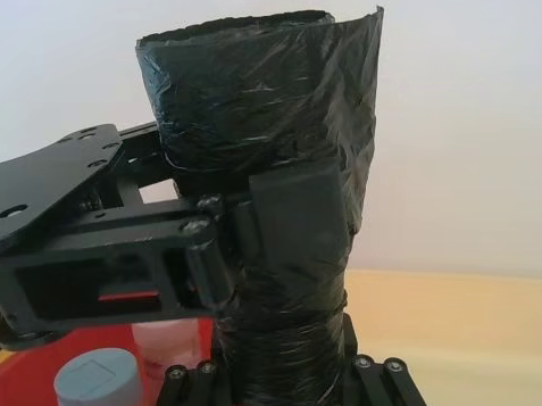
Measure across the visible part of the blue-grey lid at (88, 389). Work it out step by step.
True size ≈ 4.7 cm
Endpoints: (57, 396), (139, 379)
Size in the image = √((139 − 57)² + (396 − 379)²) = 84 px
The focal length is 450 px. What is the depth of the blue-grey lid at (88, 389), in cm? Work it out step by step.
Depth = focal length × true size ÷ size in the image = 450 × 4.7 ÷ 84 = 25.2 cm
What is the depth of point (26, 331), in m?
0.095
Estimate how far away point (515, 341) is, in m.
0.382
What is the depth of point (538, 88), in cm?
35.4
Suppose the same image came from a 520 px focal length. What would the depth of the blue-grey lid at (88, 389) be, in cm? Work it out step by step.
Depth = focal length × true size ÷ size in the image = 520 × 4.7 ÷ 84 = 29.1 cm
